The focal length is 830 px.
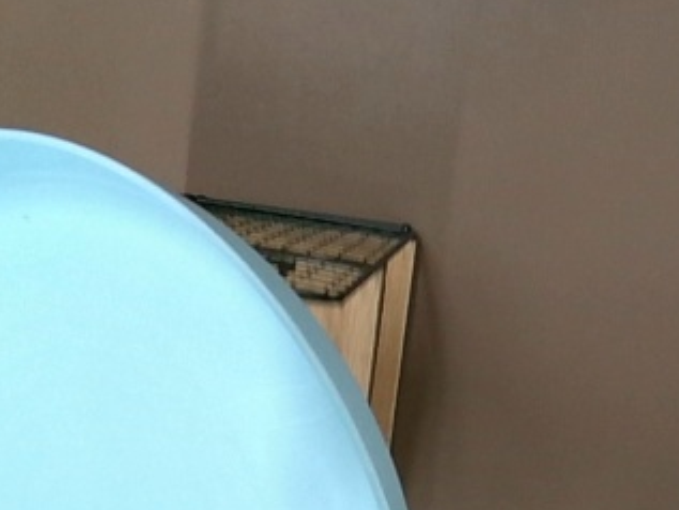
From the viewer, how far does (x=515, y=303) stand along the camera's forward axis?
0.537 meters

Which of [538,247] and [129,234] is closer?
[129,234]

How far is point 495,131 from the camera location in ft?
1.718

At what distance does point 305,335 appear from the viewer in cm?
15.8

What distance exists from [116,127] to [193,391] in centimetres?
42.0

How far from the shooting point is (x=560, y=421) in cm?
54.2

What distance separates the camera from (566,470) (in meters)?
0.544

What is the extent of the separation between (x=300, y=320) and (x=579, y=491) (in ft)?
1.463

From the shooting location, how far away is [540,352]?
1.766 feet

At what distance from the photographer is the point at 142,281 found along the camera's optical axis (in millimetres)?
182

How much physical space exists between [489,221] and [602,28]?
139 millimetres

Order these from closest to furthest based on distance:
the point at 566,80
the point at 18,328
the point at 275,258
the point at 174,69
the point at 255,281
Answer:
the point at 255,281, the point at 18,328, the point at 275,258, the point at 566,80, the point at 174,69

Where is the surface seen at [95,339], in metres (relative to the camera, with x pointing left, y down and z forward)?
(0.052, 0.019, 0.189)

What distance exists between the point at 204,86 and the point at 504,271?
8.92 inches

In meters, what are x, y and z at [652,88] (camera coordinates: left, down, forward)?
(-0.195, -0.104, 0.501)

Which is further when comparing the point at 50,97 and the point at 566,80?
the point at 50,97

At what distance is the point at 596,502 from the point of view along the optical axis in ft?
1.782

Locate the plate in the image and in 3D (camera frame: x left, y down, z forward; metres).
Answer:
[54,446], at (0.064, 0.044, 0.198)
